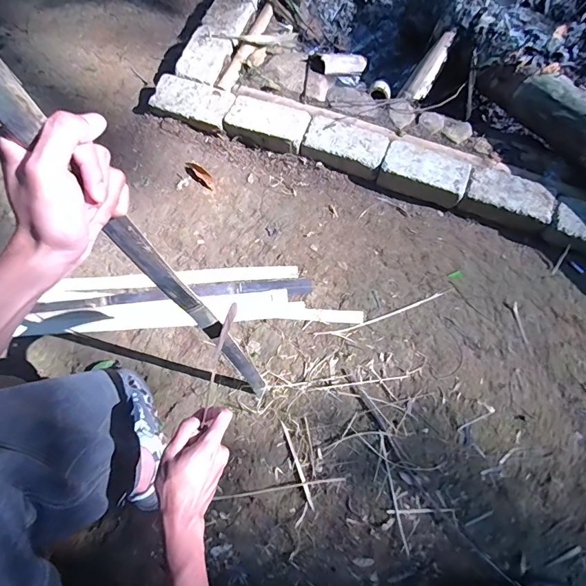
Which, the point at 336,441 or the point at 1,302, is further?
the point at 336,441

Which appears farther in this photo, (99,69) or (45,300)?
(99,69)

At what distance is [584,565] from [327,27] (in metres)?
1.470

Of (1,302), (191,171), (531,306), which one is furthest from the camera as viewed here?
(191,171)

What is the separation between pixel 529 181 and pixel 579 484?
0.676 meters

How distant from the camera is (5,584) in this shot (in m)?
0.308

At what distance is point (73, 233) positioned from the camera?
259 millimetres

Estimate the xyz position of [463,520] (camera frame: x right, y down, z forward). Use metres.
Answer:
(0.322, 0.428, 0.738)

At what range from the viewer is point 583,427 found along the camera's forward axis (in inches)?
31.87

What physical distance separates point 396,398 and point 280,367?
25.2 centimetres

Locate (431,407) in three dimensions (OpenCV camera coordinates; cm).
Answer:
(29.0, 23.9, 81.8)

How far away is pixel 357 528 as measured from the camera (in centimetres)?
72.6

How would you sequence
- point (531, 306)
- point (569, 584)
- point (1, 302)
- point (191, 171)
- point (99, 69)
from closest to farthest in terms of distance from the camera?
point (1, 302)
point (569, 584)
point (531, 306)
point (191, 171)
point (99, 69)

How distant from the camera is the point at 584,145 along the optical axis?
0.900 meters

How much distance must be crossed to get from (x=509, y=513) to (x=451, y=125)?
2.985ft

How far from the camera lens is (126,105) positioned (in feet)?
3.517

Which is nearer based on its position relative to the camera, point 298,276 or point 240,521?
point 240,521

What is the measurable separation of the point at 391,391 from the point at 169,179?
750 mm

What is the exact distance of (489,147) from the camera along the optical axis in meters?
1.003

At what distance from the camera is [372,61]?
123.8 centimetres

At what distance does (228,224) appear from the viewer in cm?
97.9

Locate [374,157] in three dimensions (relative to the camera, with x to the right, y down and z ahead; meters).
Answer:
(0.203, -0.336, 0.972)

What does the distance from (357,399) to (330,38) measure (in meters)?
1.078
